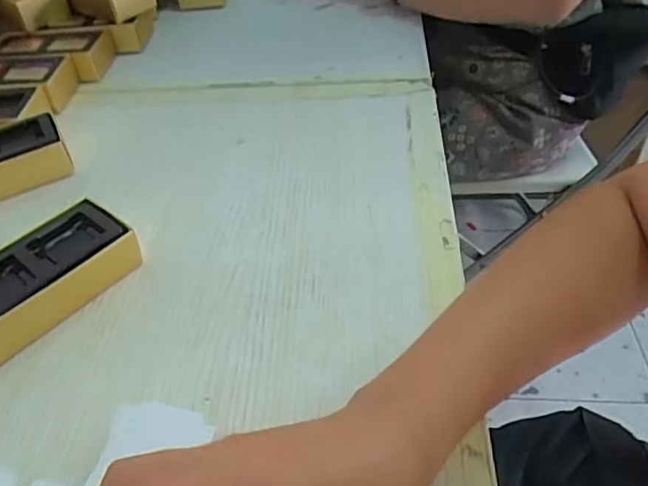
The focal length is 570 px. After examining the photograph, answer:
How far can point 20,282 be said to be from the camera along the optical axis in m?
0.337

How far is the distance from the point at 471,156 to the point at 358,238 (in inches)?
19.51

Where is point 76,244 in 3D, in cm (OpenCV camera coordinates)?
(-16.0, 0.1, 35.9)

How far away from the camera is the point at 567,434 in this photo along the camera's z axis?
477mm

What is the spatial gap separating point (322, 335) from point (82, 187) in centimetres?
24.3

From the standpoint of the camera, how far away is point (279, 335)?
33.3 centimetres

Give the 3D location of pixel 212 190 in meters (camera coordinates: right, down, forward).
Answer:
(-0.084, -0.040, 0.427)

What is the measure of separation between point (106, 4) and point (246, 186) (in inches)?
12.50

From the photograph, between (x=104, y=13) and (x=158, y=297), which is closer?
(x=158, y=297)

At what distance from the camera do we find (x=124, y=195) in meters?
0.429

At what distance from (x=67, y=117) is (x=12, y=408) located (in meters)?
0.299

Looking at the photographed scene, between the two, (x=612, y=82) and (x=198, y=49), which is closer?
(x=198, y=49)

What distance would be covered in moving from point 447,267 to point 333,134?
168 mm

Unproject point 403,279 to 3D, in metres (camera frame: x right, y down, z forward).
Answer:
(0.049, 0.023, 0.361)

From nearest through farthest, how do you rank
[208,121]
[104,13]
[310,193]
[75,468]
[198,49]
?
[75,468] < [310,193] < [208,121] < [104,13] < [198,49]

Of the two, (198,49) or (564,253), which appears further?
(198,49)

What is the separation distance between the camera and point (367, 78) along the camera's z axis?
1.709 feet

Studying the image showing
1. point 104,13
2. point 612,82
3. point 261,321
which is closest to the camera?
point 261,321

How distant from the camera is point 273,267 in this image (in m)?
0.375

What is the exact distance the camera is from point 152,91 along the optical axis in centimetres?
53.8

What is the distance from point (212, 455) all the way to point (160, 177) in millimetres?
288

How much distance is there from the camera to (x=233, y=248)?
38.7 centimetres

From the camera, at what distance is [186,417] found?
0.935 ft
